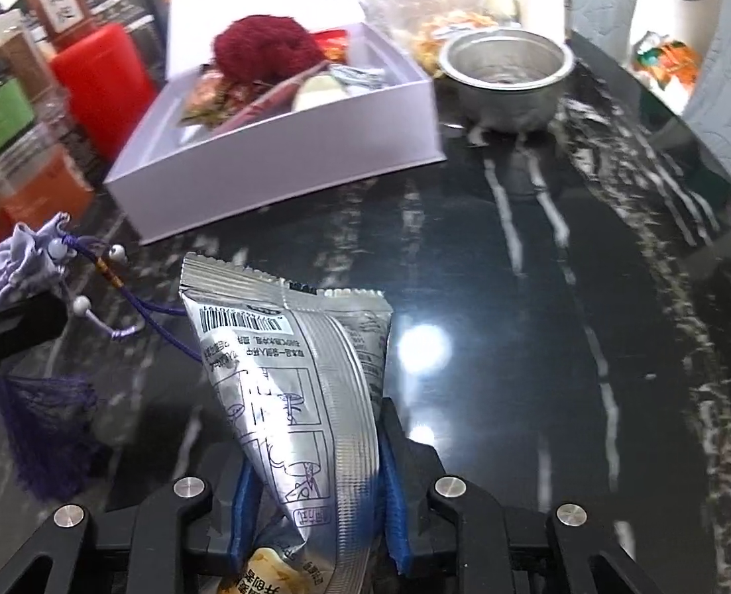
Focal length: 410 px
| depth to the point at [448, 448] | 14.6 cm |
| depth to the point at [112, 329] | 21.7 cm |
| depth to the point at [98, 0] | 32.3 cm |
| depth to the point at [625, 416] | 13.7 cm |
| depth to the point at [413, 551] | 6.5 cm |
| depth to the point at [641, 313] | 16.4 cm |
